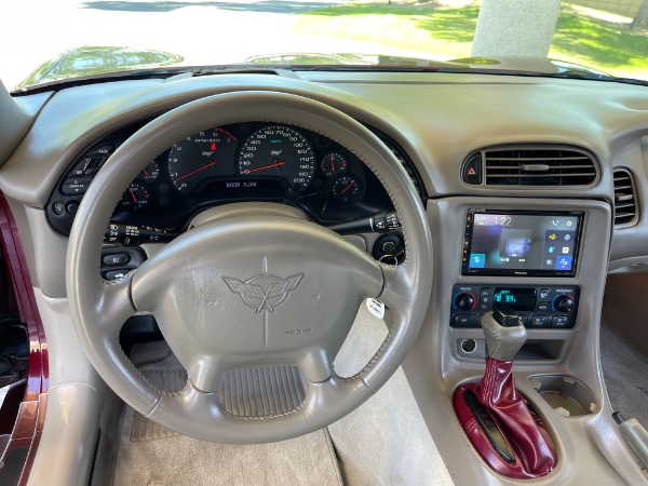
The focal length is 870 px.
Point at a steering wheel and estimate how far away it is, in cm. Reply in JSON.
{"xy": [248, 289], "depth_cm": 98.4}
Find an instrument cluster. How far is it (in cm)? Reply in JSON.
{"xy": [229, 177], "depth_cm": 115.7}
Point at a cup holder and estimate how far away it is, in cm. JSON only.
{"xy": [565, 394], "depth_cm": 126.7}
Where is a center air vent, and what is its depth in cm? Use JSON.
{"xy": [537, 166], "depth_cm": 118.2}
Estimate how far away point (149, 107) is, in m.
1.055
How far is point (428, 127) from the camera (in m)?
1.191
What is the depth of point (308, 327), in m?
1.019
